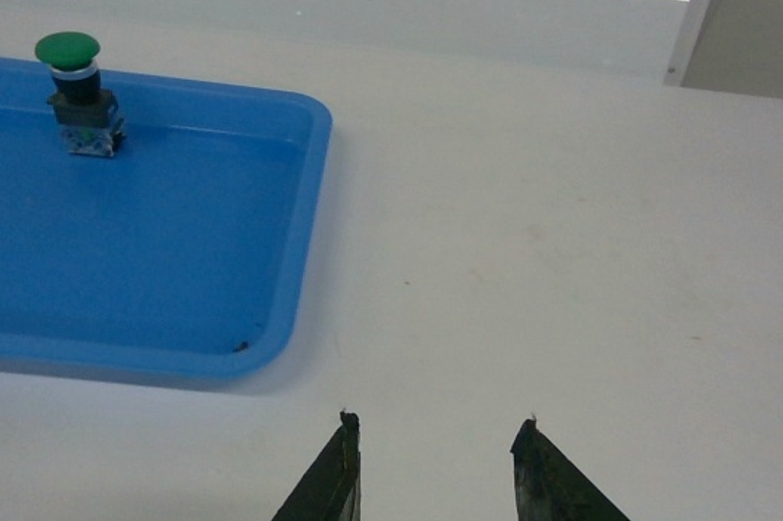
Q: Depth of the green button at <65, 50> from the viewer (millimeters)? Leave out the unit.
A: 364
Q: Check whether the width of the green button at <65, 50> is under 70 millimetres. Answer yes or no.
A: Yes.
